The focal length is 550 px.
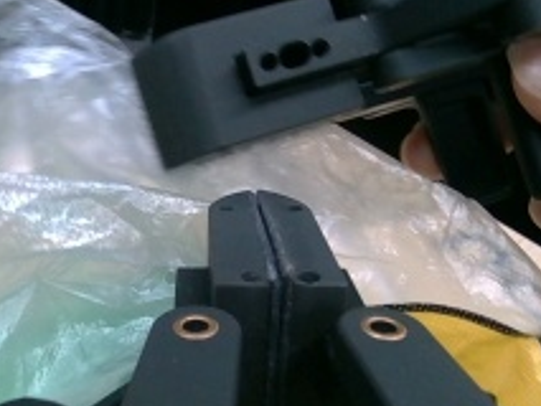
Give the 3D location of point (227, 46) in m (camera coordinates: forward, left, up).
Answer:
(0.082, 0.007, 0.023)

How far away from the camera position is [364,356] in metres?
0.09

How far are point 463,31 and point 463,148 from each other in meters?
0.04

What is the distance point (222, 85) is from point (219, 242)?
4.6cm

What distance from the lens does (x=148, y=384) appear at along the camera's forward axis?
7.5 cm

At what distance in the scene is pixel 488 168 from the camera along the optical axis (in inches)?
4.99

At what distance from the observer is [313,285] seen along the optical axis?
0.10 m

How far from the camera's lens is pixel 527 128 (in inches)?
3.69

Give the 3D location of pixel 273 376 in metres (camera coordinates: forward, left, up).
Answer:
(0.106, 0.000, -0.033)

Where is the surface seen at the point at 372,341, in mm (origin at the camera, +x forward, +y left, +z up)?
(90, -16, -22)

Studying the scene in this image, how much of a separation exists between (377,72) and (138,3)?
2660 mm

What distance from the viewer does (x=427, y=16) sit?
8.0 cm

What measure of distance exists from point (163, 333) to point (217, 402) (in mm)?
19

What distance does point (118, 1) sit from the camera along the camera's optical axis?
2.44 meters

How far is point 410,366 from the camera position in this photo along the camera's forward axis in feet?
0.28

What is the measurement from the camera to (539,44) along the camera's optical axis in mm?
85
